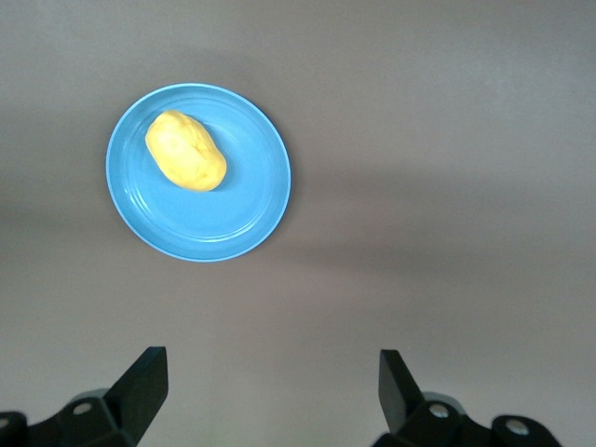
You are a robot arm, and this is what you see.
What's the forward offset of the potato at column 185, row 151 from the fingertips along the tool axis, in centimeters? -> 21.1
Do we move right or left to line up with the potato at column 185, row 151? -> left
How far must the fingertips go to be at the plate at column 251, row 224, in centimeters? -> 27.6
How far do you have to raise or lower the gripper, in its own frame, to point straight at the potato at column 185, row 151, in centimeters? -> 11.0 up
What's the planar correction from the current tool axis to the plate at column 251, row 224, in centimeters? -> 4.4 left, then 2.9 up
